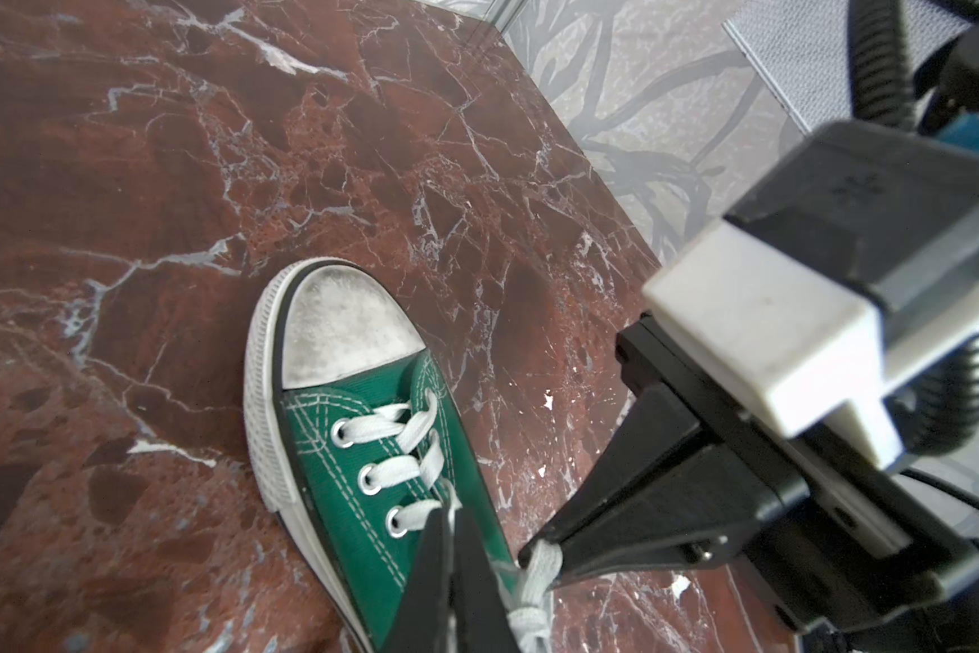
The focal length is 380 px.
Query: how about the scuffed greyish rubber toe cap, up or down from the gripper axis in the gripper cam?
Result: up
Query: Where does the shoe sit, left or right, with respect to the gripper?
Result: left
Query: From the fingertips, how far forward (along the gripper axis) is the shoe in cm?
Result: about 4.3 cm
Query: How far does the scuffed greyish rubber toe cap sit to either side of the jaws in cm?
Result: left: 4.0 cm
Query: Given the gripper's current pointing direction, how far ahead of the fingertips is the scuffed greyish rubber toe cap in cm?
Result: about 7.5 cm
